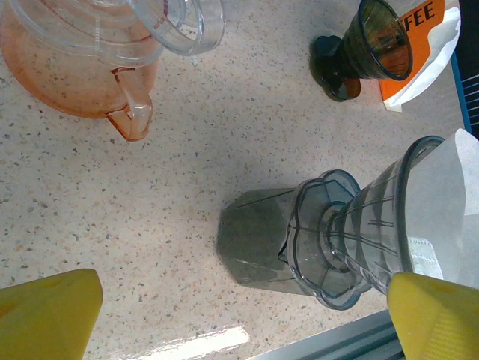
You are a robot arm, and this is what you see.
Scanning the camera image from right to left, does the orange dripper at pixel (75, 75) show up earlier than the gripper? no
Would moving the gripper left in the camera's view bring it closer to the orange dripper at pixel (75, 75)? yes
